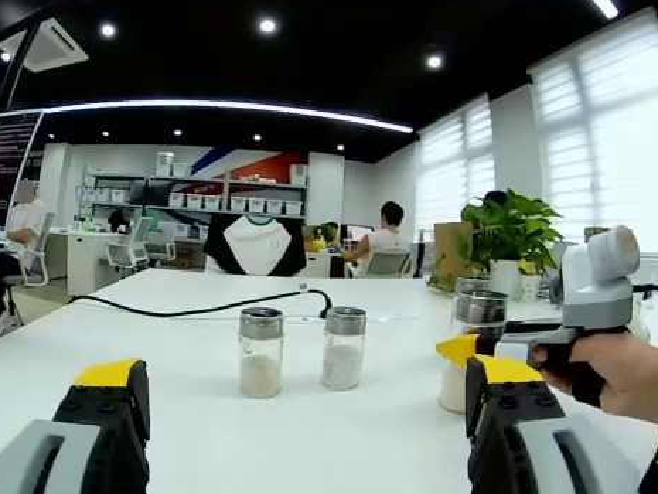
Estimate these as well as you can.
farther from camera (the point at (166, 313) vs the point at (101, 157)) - the point at (101, 157)
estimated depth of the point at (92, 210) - 4.26 meters
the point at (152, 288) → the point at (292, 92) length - 3.59 meters
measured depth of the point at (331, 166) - 5.30 meters
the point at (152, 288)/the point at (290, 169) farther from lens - the point at (290, 169)
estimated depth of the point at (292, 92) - 3.56 meters
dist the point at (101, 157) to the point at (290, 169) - 3.79 meters
